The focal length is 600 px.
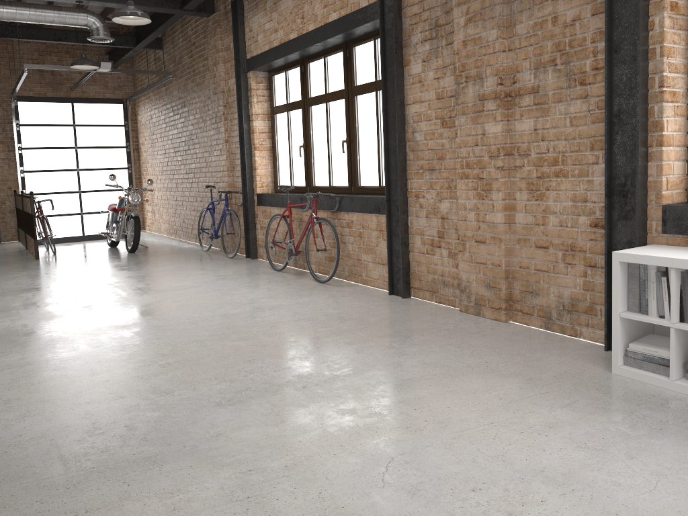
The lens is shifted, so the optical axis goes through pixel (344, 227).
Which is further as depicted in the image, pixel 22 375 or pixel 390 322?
pixel 390 322

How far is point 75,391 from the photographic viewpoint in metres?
3.38

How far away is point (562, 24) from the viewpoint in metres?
3.87

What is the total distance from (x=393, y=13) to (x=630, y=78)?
2.35 meters

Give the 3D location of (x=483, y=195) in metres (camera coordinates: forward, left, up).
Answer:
(4.51, -1.06, 0.25)

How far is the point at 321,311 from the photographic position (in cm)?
506

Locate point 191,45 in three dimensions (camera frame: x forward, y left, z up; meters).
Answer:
(9.85, 2.52, 3.02)

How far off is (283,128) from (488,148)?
13.2 ft

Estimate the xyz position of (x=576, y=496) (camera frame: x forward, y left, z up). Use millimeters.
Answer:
(2119, -827, -955)

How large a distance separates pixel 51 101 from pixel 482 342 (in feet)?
38.0

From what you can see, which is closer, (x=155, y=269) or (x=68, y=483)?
(x=68, y=483)

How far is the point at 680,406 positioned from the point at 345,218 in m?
3.92

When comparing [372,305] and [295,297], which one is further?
[295,297]

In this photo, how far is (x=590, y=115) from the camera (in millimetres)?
3750

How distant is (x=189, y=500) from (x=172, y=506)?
0.06 metres

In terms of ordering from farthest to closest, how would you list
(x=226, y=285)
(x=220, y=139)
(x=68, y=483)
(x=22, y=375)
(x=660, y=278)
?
(x=220, y=139)
(x=226, y=285)
(x=22, y=375)
(x=660, y=278)
(x=68, y=483)

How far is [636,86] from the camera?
3.39m

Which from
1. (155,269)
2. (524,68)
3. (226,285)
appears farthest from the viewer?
(155,269)

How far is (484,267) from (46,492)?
10.7ft

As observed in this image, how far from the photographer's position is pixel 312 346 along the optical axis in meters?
4.07

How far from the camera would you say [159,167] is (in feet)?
39.7

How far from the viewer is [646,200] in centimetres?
348

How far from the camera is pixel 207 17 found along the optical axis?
8927mm
